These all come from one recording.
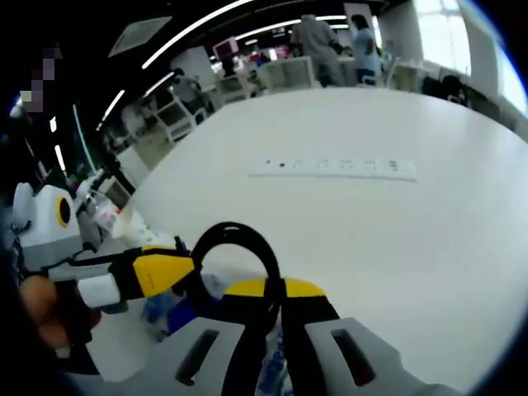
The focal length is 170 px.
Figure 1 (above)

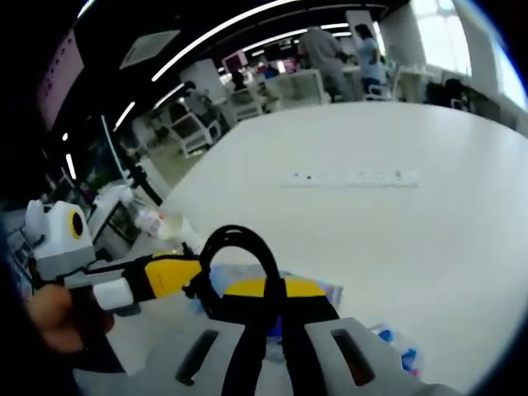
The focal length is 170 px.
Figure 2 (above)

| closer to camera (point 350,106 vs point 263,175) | point 263,175 |
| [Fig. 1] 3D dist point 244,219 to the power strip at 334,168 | 166 millimeters |
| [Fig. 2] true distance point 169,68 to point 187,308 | 5783 millimeters |
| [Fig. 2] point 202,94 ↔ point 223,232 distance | 3577 millimeters |
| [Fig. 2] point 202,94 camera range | 2747 millimeters |
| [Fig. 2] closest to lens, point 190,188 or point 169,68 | point 190,188 |
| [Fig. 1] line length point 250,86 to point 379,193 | 2625 millimeters |
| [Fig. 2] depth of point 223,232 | 154 millimeters |
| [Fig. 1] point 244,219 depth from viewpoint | 251 millimeters |
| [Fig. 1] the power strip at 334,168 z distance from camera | 273 millimeters |
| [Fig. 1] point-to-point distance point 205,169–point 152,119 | 5718 millimeters |
